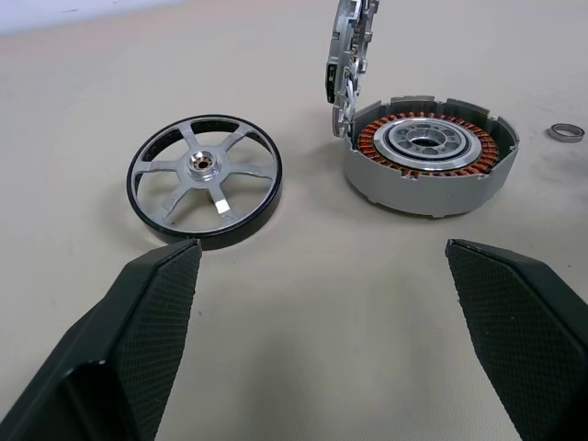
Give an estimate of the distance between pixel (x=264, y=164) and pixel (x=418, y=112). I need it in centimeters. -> Around 10.5 cm.
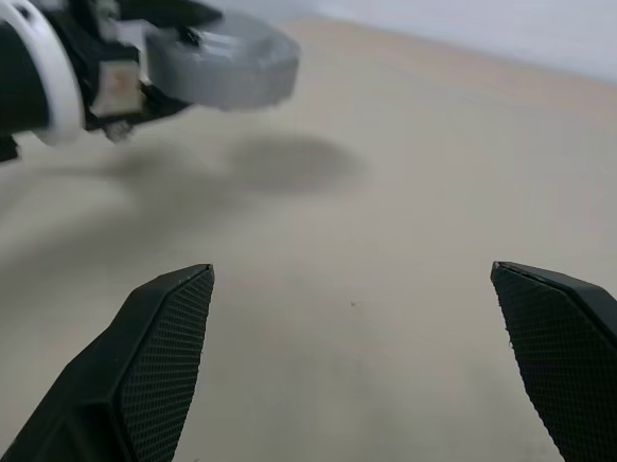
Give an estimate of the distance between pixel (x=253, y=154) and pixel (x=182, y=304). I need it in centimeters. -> Around 26.0 cm.
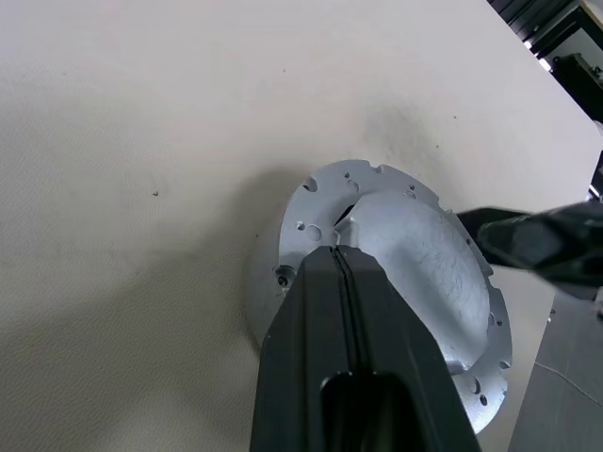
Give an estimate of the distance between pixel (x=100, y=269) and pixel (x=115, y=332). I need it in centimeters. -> Around 2.0 cm.
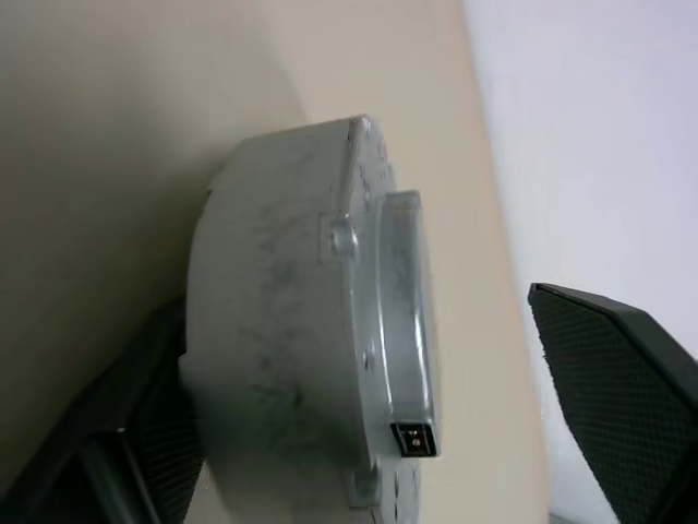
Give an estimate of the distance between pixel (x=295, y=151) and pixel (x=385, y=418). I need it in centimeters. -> Around 5.0 cm.
